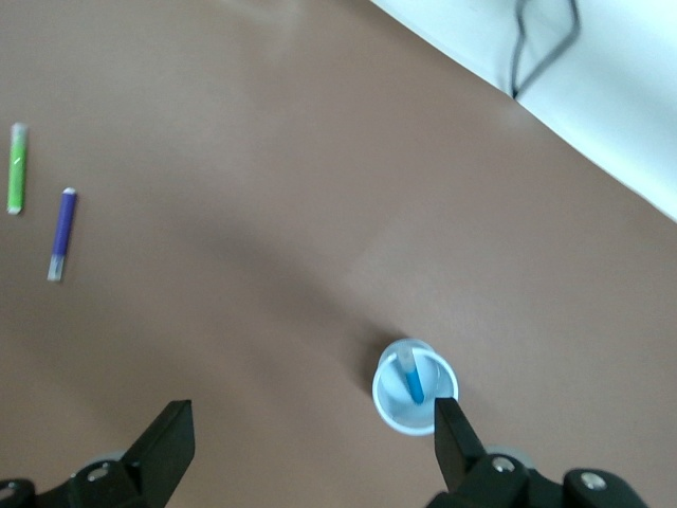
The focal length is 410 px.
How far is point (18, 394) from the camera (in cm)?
57.4
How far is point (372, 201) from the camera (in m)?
0.550
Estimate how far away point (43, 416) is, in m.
0.568
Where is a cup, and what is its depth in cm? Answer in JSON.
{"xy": [413, 418], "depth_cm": 45.4}
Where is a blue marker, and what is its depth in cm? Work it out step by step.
Position in the image: (69, 196)
Opposite edges: (54, 280), (70, 187)
Span in the image = sqrt((70 - 54)**2 + (280 - 187)**2) = 94 px
True span ~ 13.4 cm
Distance from the camera = focal length * true span / span in the image = 410 * 13.4 / 94 = 58.4 cm
